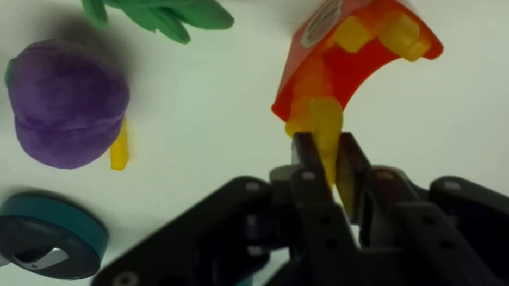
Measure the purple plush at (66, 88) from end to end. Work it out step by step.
Actual size ~ 7.6 cm
Edge pixels: (46, 165), (78, 45)
Apparent size = sqrt((78 - 46)**2 + (165 - 45)**2) = 124 px
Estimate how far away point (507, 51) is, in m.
0.226
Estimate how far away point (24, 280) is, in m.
0.506
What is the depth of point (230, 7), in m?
0.226
